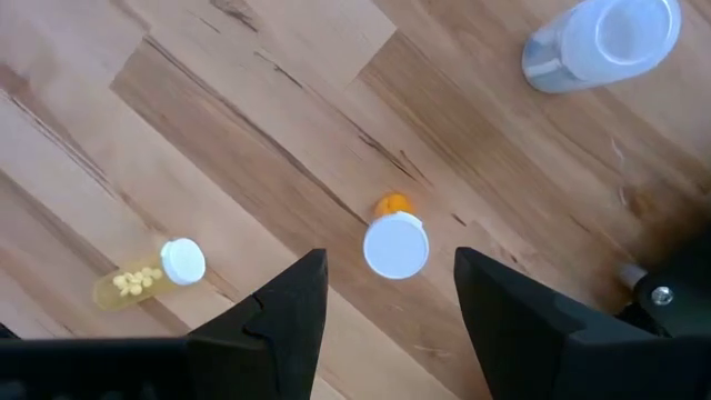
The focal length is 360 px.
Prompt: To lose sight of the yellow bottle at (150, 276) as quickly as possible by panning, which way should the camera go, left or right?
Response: Right

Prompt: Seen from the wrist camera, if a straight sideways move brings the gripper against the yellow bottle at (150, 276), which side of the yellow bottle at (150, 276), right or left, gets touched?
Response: Right

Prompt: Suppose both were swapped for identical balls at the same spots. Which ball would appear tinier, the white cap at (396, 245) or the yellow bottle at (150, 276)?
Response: The yellow bottle

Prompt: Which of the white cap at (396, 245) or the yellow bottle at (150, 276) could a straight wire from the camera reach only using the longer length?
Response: The yellow bottle

